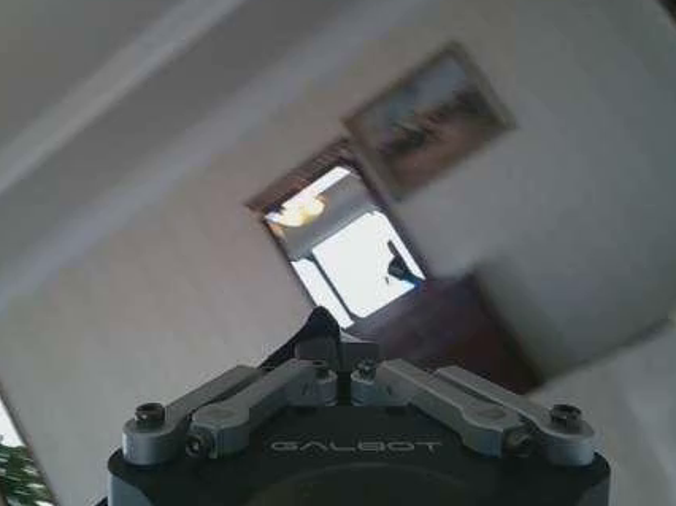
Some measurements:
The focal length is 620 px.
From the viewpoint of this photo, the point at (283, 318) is 3.77 m away.
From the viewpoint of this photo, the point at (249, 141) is 3.75 m away.
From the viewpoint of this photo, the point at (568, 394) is 1.50 m away.
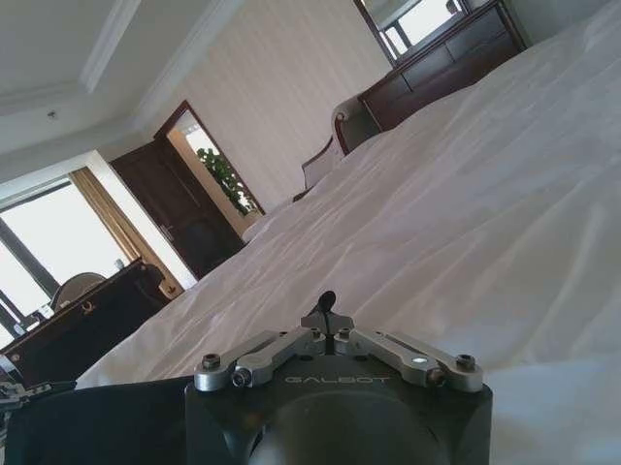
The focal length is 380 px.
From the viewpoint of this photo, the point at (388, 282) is 0.35 m away.
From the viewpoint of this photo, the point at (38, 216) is 4.48 m away.
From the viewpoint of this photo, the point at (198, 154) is 5.35 m away.
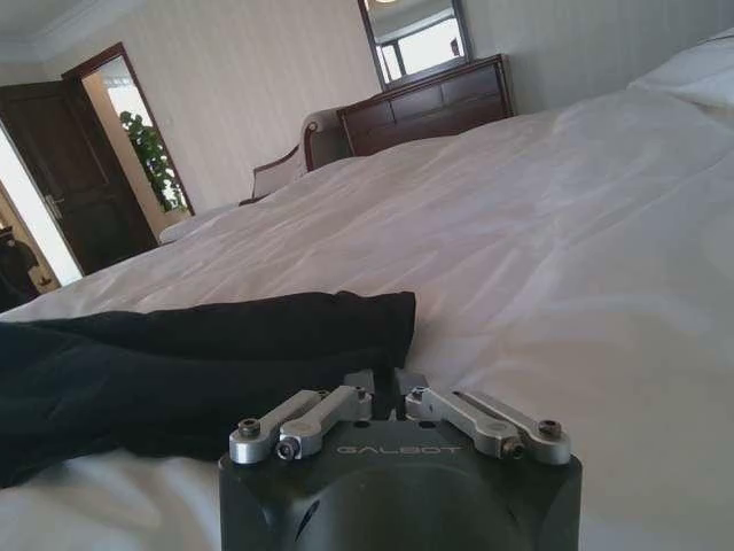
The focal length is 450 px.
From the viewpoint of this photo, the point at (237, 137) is 4.04 m away.
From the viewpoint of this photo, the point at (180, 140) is 4.27 m away.
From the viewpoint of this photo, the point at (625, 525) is 0.16 m away.
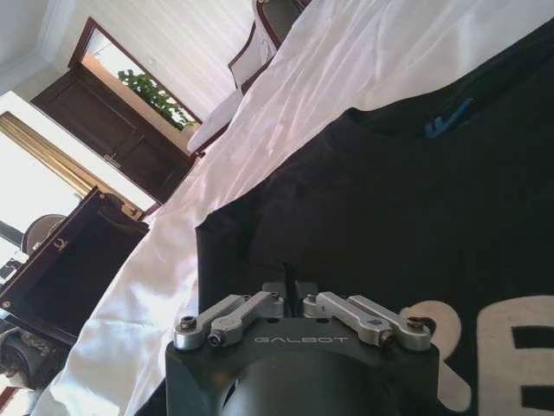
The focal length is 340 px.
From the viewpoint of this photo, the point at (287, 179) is 0.33 m away.
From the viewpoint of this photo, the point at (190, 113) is 4.35 m away.
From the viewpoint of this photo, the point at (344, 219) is 0.24 m away.
